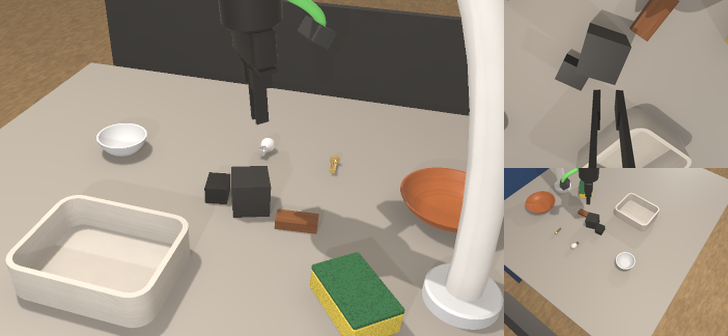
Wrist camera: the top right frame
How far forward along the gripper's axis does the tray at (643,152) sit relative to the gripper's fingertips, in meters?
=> 0.116 meters
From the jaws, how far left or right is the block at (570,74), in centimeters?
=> left: 4.9 centimeters
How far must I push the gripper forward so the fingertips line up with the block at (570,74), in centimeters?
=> 11.3 centimeters
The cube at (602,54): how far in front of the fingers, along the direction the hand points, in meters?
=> 0.091 meters
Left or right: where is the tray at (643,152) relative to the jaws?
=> right
